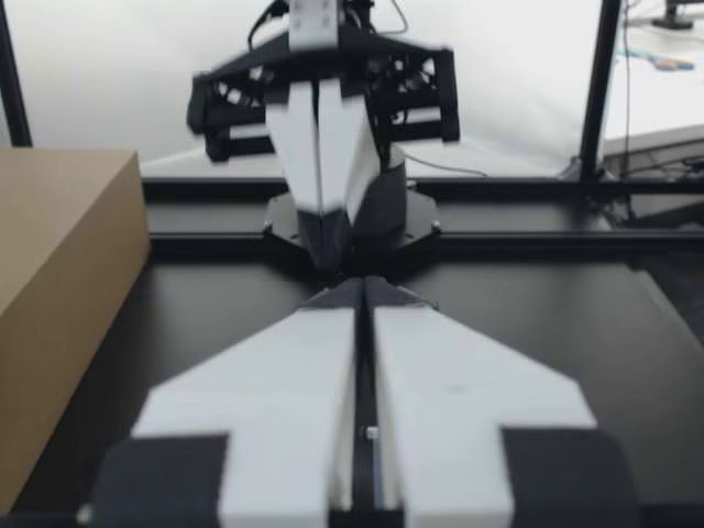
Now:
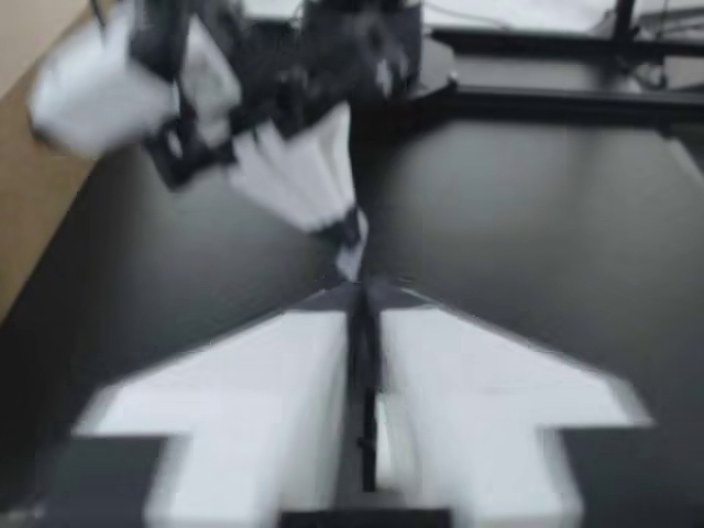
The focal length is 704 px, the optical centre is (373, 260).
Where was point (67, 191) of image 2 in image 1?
[87, 349]
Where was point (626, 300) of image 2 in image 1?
[607, 425]
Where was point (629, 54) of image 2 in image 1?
[597, 194]
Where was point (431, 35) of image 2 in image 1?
[415, 187]
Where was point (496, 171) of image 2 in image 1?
[481, 309]
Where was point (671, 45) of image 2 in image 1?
[635, 184]
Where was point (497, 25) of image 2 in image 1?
[476, 175]
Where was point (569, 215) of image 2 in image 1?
[550, 347]
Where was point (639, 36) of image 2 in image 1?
[605, 178]
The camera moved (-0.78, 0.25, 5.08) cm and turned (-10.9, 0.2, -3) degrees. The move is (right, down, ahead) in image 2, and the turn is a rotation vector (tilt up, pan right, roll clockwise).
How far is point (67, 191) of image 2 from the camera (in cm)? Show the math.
In image 1: (87, 349)
Lens distortion: small
Without the rotation = (87, 349) rotated by (10.9, -0.2, 3) degrees = (84, 200)
Shift in x = 84 − 67 = 17 px
Pixels from centre = 84 − 373 = -289 px
Depth = (focal length × move right − pixels from centre × move ahead) ÷ shift = (704 × (-0.78) − (-289) × 5.08) ÷ 17 = (-549.12 − (-1468.12)) ÷ 17 = 919 ÷ 17 = 54.1 cm
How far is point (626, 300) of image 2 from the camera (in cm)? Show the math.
In image 1: (607, 425)
Lens distortion: small
Without the rotation = (607, 425) rotated by (10.9, -0.2, 3) degrees = (593, 300)
Shift in x = 593 − 626 = -33 px
Pixels from centre = 593 − 373 = 220 px
Depth = (focal length × move right − pixels from centre × move ahead) ÷ shift = (704 × (-0.78) − 220 × 5.08) ÷ (-33) = (-549.12 − 1117.6) ÷ (-33) = -1666.72 ÷ (-33) = 50.5 cm
